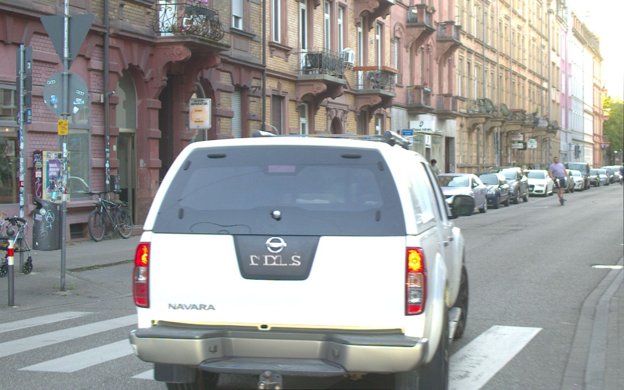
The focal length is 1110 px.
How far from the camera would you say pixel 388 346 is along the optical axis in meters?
6.06

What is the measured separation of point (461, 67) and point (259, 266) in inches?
2099

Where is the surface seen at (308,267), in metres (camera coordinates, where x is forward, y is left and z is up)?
(6.18, 0.01, -0.42)

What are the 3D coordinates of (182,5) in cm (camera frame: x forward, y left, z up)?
(2747, 314, 454)

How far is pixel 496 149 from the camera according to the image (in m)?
68.8

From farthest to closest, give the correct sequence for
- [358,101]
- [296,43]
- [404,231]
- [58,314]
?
[358,101]
[296,43]
[58,314]
[404,231]

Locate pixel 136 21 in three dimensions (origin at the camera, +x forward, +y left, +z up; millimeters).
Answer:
(24752, 3860, 3743)

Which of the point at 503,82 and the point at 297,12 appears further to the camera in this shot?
the point at 503,82

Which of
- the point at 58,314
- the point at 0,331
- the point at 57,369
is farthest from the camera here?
the point at 58,314

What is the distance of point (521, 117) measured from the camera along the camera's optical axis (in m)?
76.8

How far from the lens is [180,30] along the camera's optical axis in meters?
26.1

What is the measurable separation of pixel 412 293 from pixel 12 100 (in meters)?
16.7

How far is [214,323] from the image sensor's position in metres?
6.27

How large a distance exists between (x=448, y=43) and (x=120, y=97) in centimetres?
3294

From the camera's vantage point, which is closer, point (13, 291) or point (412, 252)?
point (412, 252)

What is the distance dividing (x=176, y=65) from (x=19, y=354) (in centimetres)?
1721

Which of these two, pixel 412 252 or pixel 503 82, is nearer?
pixel 412 252

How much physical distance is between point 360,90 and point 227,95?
39.9 feet

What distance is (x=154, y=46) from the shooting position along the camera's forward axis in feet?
84.0

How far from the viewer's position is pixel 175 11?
27.0m

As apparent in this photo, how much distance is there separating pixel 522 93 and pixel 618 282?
62649 millimetres

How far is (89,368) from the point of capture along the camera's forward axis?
8561 millimetres

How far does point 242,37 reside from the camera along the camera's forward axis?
101ft
